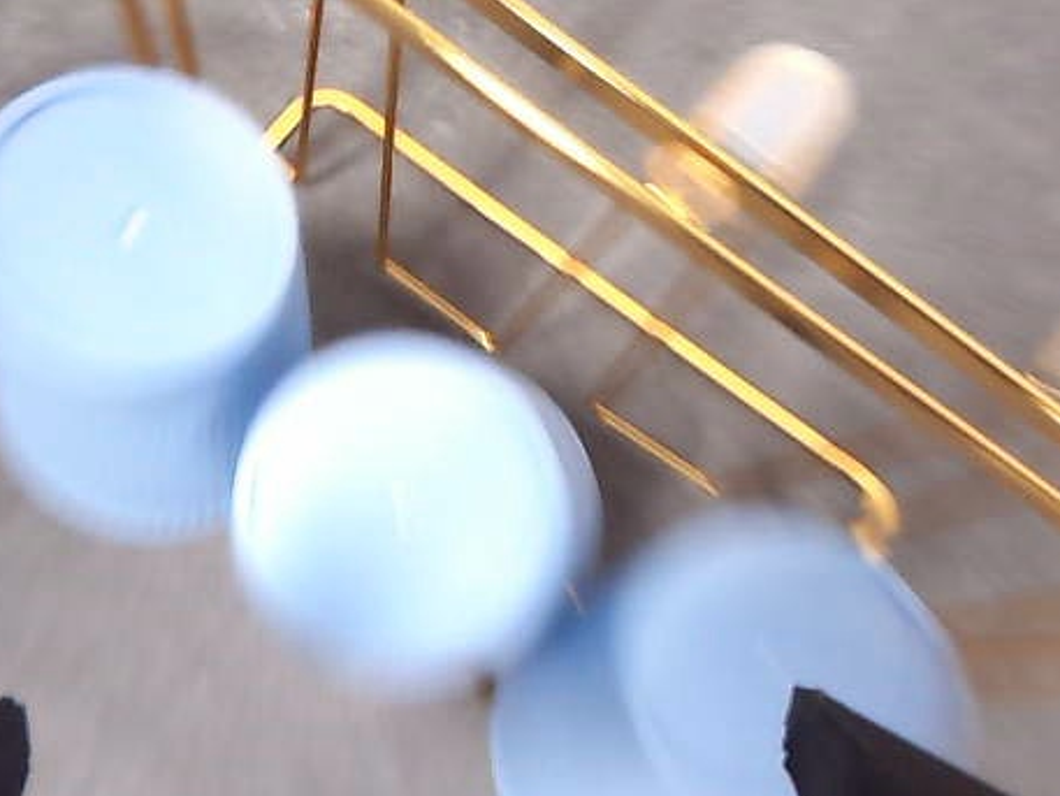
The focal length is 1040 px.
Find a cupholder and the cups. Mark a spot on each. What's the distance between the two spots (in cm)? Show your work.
Cupholder: pixel (622, 182), depth ≈ 15.7 cm
Cups: pixel (407, 502), depth ≈ 17.4 cm
Difference in the image plane ≈ 5.8 cm
Depth difference = 17.4 - 15.7 = 1.7 cm
Total distance = sqrt(difference in the image plane^2 + depth difference^2) = sqrt(5.8^2 + 1.7^2) = 6.0 cm
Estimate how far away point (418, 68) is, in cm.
34.6
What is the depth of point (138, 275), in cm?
17.8
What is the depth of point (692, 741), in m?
0.172
